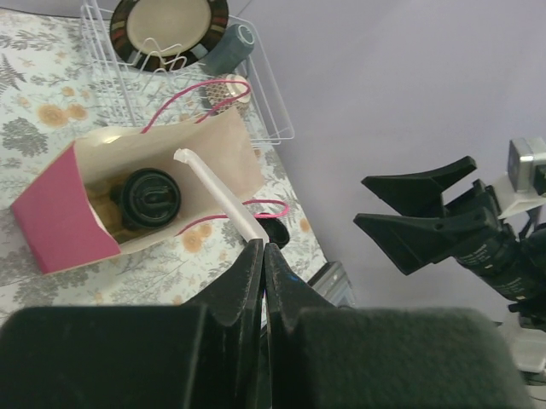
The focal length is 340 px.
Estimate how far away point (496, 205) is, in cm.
33.7
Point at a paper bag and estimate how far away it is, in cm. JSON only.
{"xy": [66, 236], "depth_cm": 34.7}
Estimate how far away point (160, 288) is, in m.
0.579
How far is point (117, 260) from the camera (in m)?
0.540
